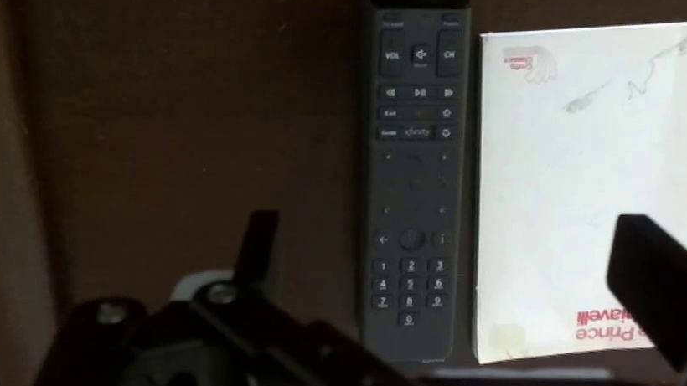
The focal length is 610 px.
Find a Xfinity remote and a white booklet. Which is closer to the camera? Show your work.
Xfinity remote: pixel (414, 13), depth ~ 26.1 cm
White booklet: pixel (601, 95), depth ~ 31.1 cm
Compare the depths: 26.1 < 31.1
Answer: Xfinity remote
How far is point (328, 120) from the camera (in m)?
0.320
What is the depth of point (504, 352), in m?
0.354
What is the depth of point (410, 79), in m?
0.270
